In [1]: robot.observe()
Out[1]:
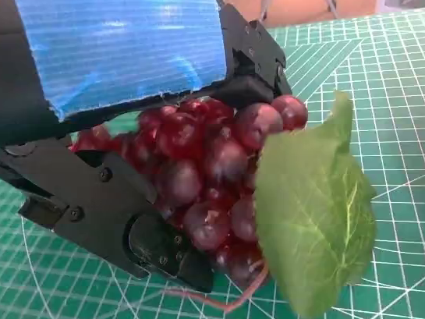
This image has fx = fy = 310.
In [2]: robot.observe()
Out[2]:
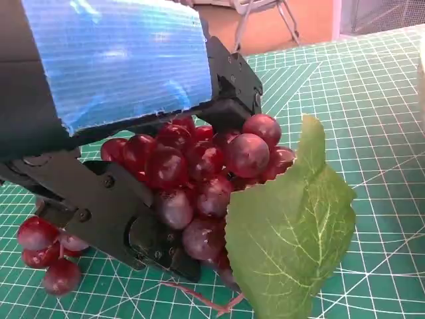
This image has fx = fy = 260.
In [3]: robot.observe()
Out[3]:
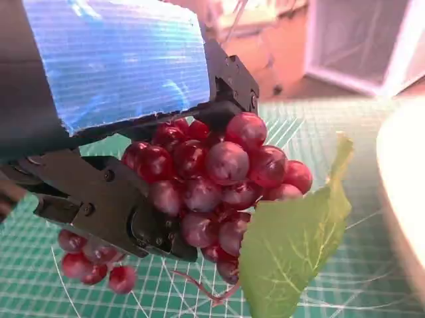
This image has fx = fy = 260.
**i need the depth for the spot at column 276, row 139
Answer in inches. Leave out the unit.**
11.7

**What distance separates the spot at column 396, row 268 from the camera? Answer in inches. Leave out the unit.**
6.6

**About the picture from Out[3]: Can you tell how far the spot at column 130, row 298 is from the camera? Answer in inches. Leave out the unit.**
7.0

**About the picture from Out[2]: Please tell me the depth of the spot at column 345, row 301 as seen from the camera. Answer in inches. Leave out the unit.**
4.1

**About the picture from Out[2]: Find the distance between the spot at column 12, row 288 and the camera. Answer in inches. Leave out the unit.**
6.2

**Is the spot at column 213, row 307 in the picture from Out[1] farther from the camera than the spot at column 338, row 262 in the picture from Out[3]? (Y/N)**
N

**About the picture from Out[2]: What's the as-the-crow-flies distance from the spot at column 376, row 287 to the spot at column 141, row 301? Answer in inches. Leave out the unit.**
4.2

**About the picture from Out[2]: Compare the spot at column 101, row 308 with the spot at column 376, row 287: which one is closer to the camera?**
spot at column 376, row 287

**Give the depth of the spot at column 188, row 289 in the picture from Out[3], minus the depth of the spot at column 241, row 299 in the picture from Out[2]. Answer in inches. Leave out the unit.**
2.3

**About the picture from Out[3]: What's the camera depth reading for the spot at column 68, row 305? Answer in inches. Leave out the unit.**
7.2

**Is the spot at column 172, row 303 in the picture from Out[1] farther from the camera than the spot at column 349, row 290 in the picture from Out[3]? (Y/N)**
N

